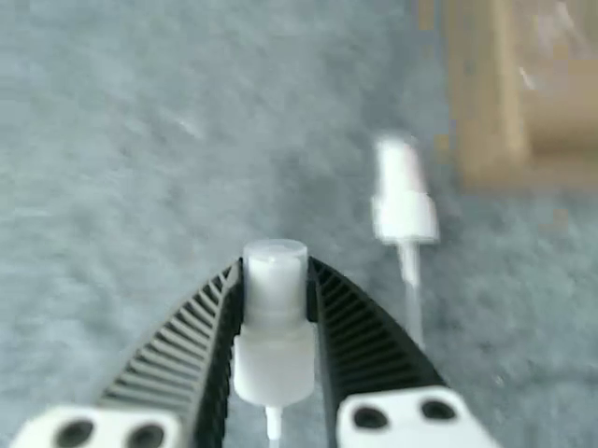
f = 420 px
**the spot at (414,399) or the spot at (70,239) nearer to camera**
The spot at (414,399).

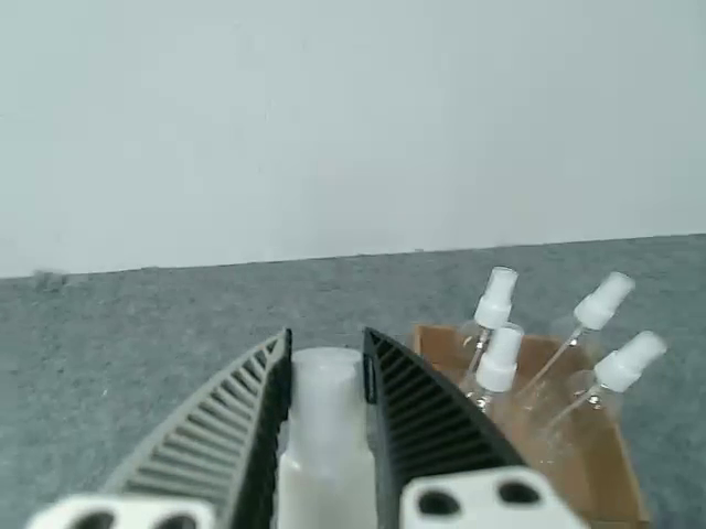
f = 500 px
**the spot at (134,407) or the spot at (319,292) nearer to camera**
The spot at (134,407).

